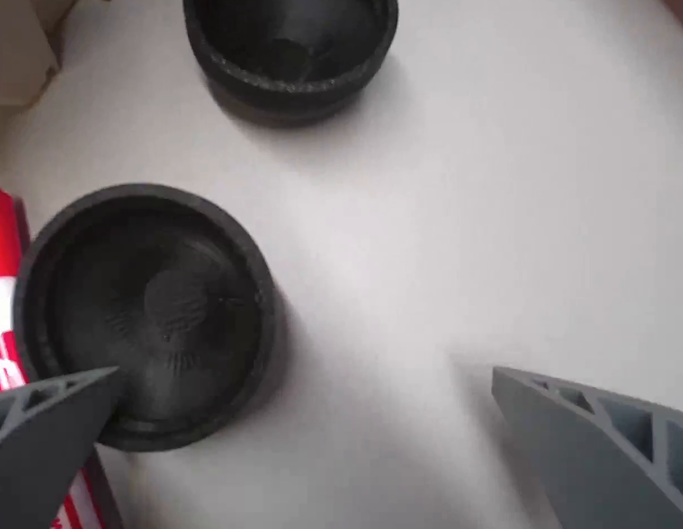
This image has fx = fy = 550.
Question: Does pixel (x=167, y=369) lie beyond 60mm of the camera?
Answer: Yes

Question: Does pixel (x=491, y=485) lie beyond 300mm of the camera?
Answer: No

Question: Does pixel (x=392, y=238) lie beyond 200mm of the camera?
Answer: No

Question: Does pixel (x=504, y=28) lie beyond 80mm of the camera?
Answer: Yes

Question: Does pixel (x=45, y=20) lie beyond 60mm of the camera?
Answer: Yes

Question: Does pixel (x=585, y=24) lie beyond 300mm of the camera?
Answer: No

